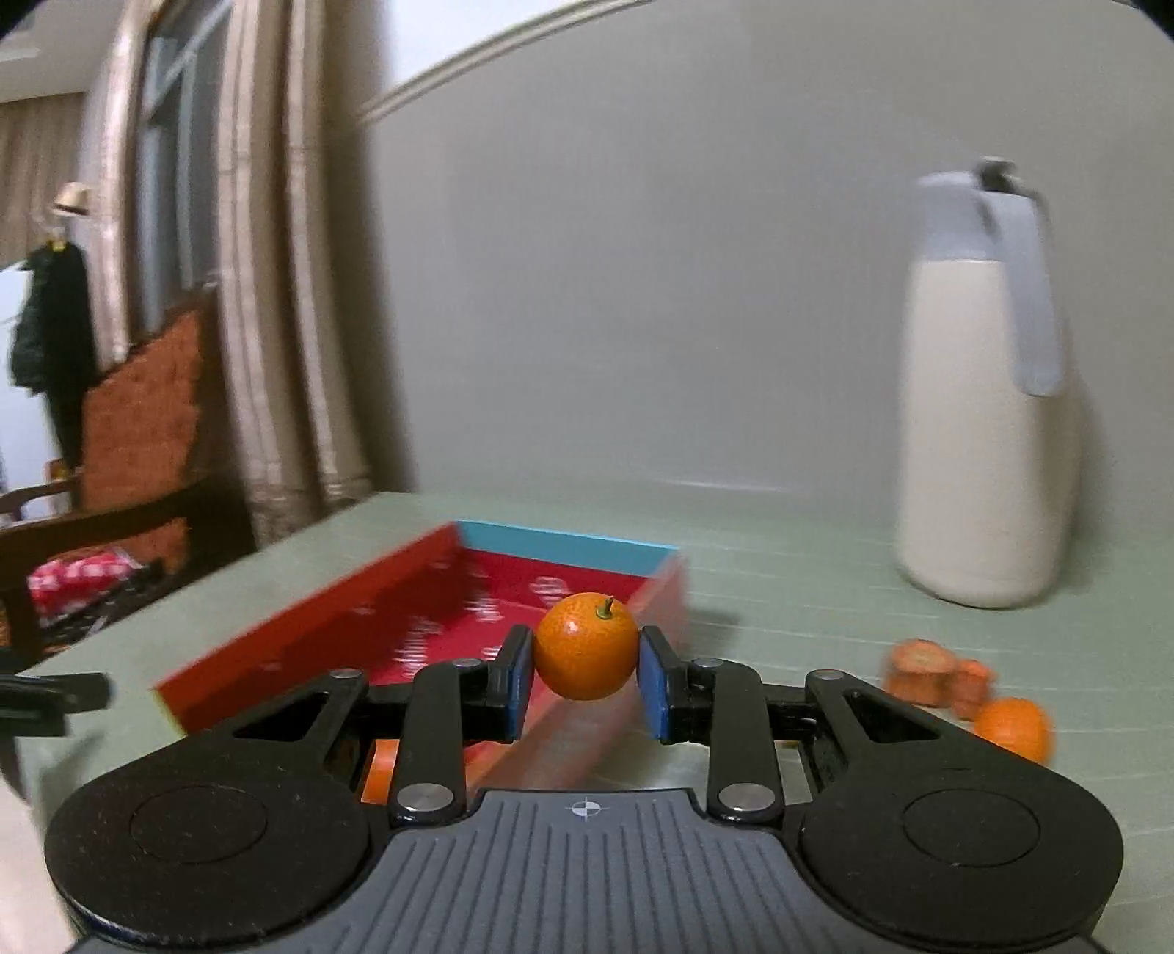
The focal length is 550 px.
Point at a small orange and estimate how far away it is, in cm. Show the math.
Position in the image: (585, 646)
Edges: (585, 591), (585, 701)
Span in the image = 701 - 591 = 110 px
Physical span ~ 2.5 cm
Depth = focal length * physical span / span in the image = 550 * 2.5 / 110 = 12.5 cm
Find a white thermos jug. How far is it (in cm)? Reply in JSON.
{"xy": [984, 412], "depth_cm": 24.1}
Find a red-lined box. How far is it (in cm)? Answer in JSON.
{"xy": [441, 588], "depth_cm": 35.5}
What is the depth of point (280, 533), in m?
0.663
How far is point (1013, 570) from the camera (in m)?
0.256
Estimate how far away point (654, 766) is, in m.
0.219
